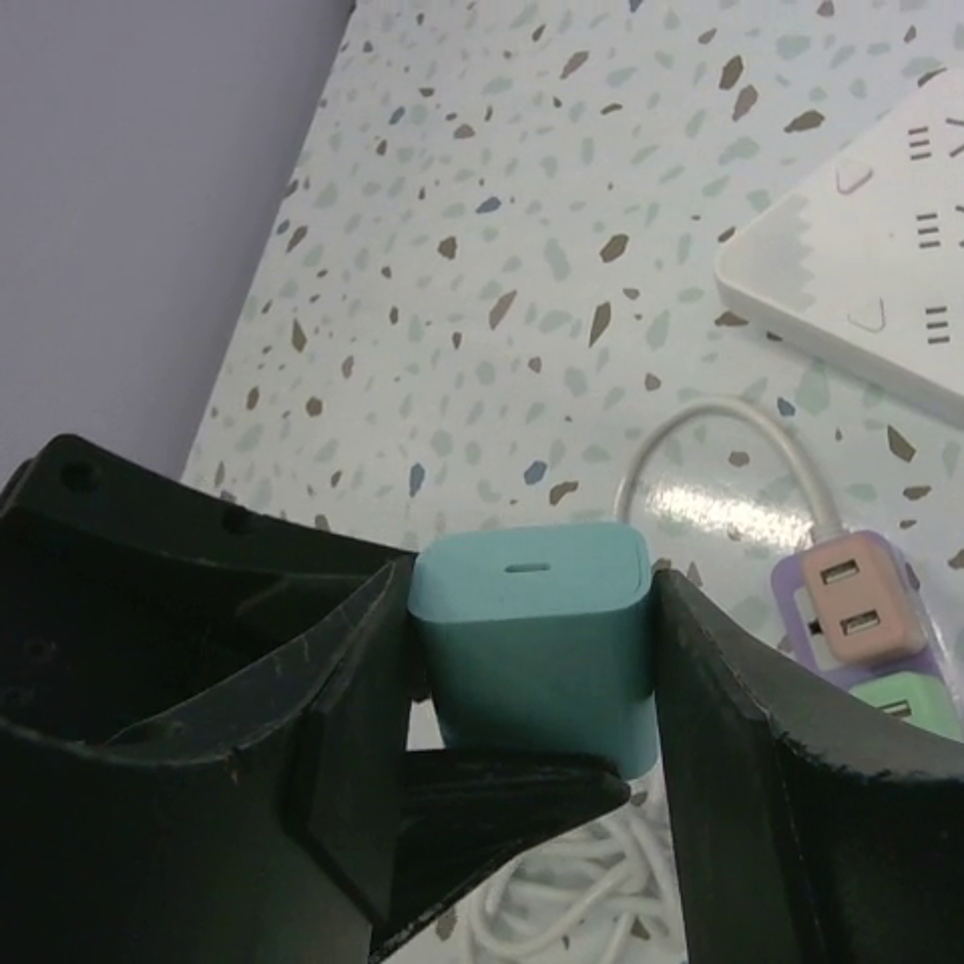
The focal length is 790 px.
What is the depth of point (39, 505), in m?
0.151
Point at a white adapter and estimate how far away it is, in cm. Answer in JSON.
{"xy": [876, 266], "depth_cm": 32.0}
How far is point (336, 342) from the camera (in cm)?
56.6
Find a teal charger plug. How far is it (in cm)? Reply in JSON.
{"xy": [533, 617], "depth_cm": 12.8}
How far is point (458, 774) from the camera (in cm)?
13.5
